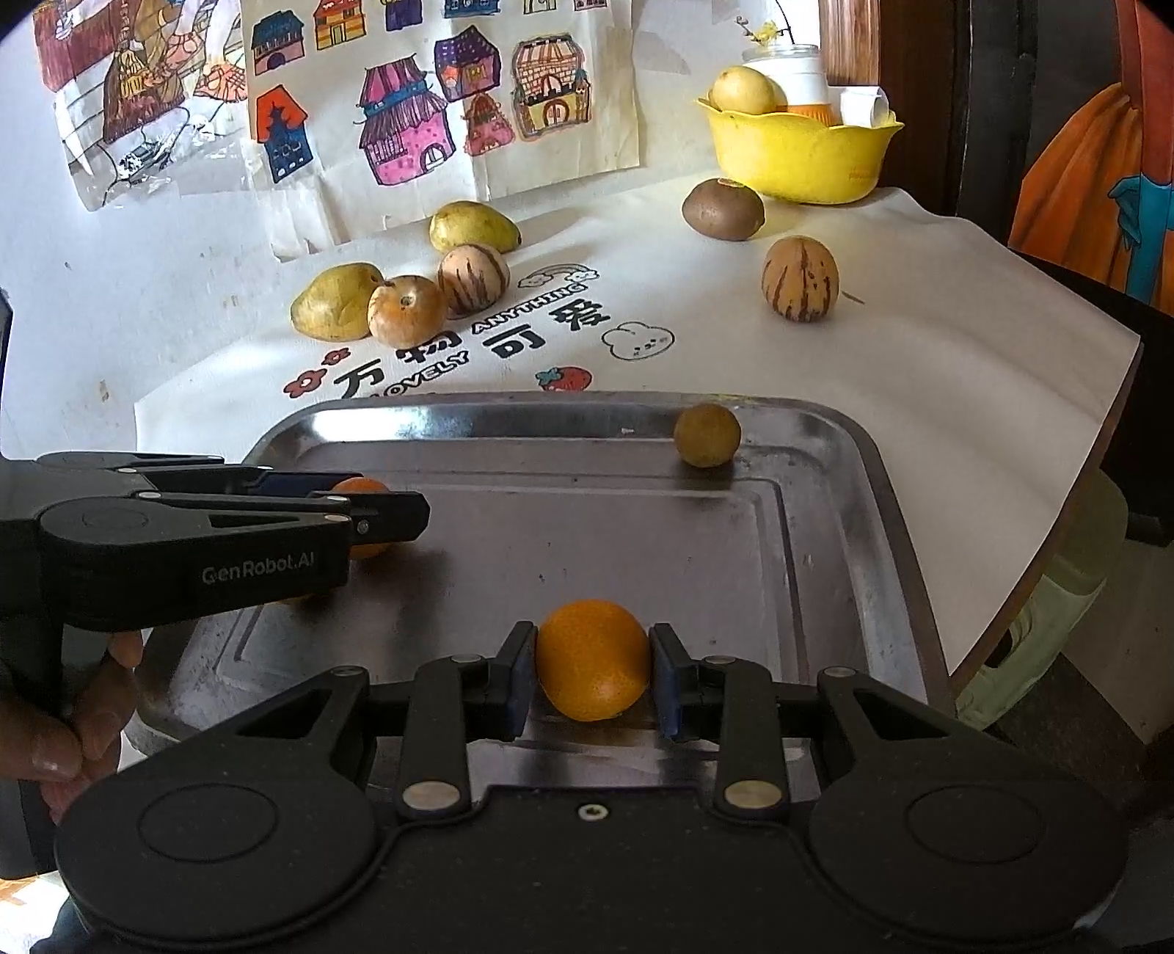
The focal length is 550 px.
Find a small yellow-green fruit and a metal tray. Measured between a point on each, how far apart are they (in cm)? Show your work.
Small yellow-green fruit: at (706, 435), depth ≈ 22.2 cm
Metal tray: at (844, 514), depth ≈ 20.3 cm
Offset across the image ≈ 6.2 cm
Depth offset = 22.2 - 20.3 = 1.9 cm
Distance = √(offset across the image² + depth offset²) = √(6.2² + 1.9²) = 6.5 cm
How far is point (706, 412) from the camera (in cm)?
22.5
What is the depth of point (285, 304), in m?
0.401
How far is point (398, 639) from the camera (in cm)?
19.0
